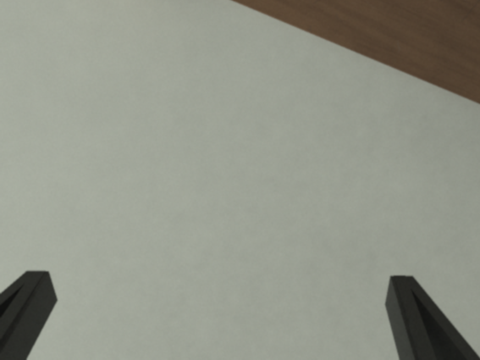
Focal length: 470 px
Prompt: need to line the fingers up with pixel 207,163, which way, left or right?
a. right b. left
Response: b

Prompt: How far in front of the tool tip does pixel 117,273 sit along the tool axis, ignoring sideways offset?
a. 0.093 meters b. 0.010 meters c. 0.044 meters d. 0.021 meters
Response: a

Prompt: Give me the in-plane correction for aiming the gripper at pixel 73,348.
a. 0.082 meters to the right / 0.116 meters up b. 0.082 meters to the left / 0.116 meters down c. 0.082 meters to the right / 0.116 meters down d. 0.082 meters to the left / 0.116 meters up
Response: b

Prompt: What lateral offset separates pixel 117,273 from the gripper's fingertips?
a. 0.062 meters to the left b. 0.062 meters to the right
Response: a

